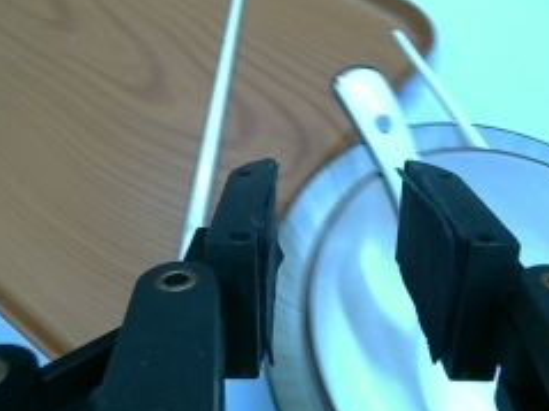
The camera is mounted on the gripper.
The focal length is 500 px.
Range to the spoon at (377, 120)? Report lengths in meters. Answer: Estimated at 0.148 meters.
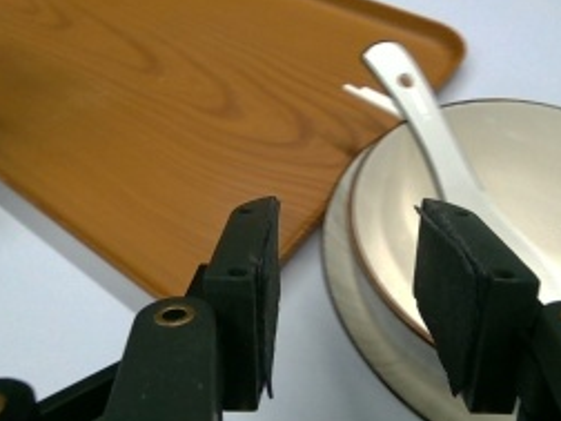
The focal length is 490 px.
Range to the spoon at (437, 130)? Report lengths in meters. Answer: Estimated at 0.178 meters.
